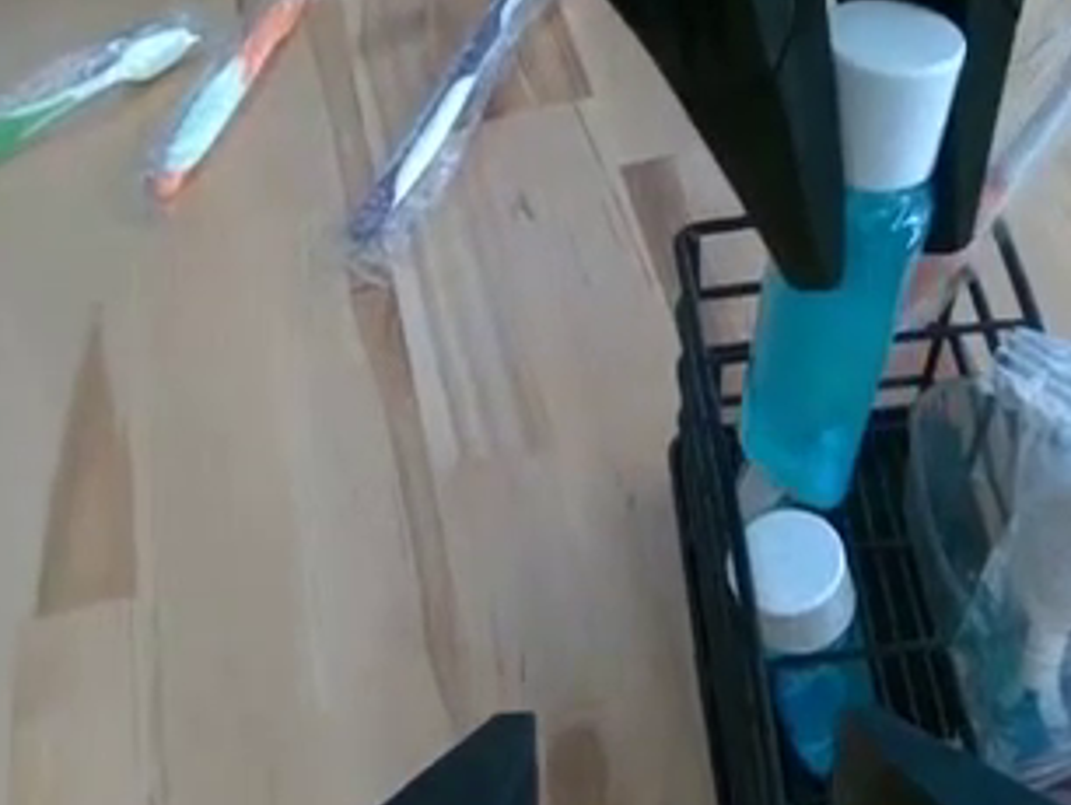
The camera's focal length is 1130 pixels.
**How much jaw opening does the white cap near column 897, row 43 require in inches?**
0.7

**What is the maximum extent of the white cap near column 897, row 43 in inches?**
1.1

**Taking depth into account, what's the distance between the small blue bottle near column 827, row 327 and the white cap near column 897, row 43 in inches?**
1.7

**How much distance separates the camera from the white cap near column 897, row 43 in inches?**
6.4

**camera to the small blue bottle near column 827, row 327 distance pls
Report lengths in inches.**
7.4

